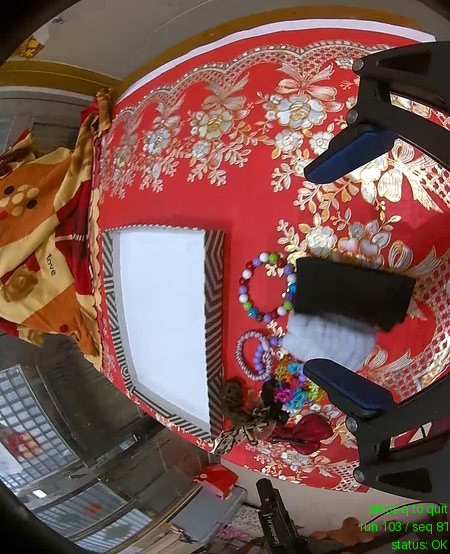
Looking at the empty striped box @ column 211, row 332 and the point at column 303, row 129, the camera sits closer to the point at column 303, row 129.
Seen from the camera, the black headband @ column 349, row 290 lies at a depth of 15.9 centimeters.
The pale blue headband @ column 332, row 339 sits 16.3 centimeters from the camera.
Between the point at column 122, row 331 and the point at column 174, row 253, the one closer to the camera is the point at column 174, row 253.
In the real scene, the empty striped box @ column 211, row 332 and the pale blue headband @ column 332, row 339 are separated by 12.8 centimeters, point to point.
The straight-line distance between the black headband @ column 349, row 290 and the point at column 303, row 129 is 16.2 centimeters.
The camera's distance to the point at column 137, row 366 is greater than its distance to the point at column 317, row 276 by 20.6 centimeters.
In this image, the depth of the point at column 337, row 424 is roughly 20.3 centimeters.
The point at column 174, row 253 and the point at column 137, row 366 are 27.3 centimeters apart.
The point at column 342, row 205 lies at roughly 17.4 centimeters from the camera.
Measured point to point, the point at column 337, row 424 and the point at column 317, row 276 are 20.0 centimeters apart.
